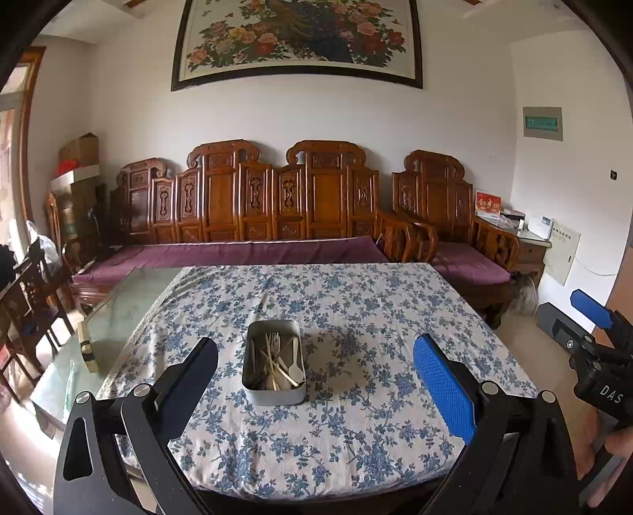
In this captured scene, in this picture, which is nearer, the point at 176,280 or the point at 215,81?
the point at 176,280

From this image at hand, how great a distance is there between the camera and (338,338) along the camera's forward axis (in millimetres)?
601

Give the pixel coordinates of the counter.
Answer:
[356,456]

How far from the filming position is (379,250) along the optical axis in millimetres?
1392

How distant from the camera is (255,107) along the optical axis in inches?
52.08

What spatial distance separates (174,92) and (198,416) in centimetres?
193.5

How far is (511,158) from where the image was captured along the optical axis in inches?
58.08

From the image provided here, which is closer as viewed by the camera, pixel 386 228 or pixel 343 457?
pixel 343 457

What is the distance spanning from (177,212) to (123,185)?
23.81 inches

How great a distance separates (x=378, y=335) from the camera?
0.608 metres

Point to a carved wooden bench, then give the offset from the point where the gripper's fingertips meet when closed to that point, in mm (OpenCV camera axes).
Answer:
[253,206], offset (-405, -447, 1381)

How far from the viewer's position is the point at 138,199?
1.436 metres

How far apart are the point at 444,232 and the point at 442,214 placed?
0.132m

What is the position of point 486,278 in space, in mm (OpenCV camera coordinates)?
(940, 50, 1109)

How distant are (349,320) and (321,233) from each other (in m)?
0.991

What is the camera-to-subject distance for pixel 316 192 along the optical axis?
1516mm

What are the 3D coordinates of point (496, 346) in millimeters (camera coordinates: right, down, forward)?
(515, 218, 530)

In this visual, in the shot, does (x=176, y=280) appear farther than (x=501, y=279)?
No

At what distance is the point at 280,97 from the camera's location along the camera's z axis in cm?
130.5
